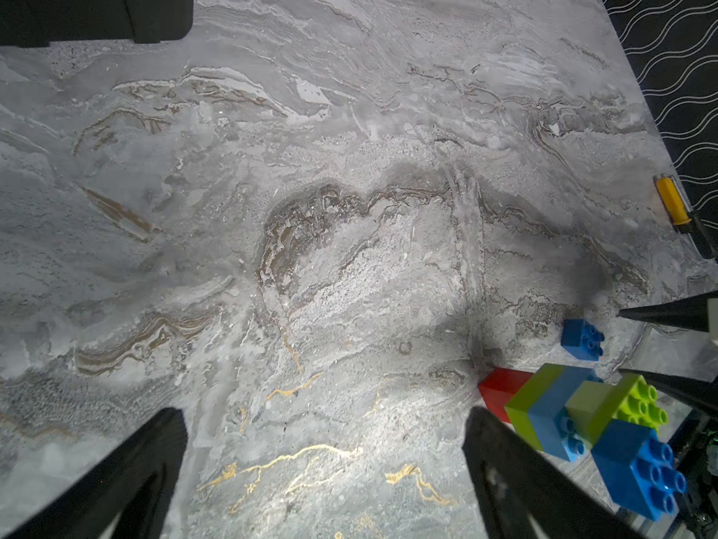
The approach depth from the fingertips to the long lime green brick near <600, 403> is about 7.8 cm.
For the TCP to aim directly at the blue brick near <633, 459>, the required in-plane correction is 16.8 cm right and 8.0 cm down.
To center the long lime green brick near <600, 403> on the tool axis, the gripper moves 18.6 cm right and 8.9 cm down.
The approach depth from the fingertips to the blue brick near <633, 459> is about 3.8 cm.
